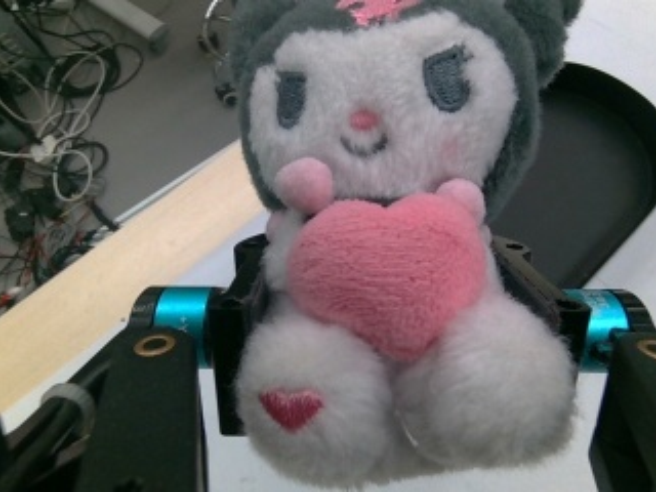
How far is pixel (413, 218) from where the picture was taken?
68 mm
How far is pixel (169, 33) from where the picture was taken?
1402 mm
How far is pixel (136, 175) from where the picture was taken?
1187 mm
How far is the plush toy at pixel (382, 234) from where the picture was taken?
67 mm
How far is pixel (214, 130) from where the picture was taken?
1223 mm
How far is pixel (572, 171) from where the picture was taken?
342 mm
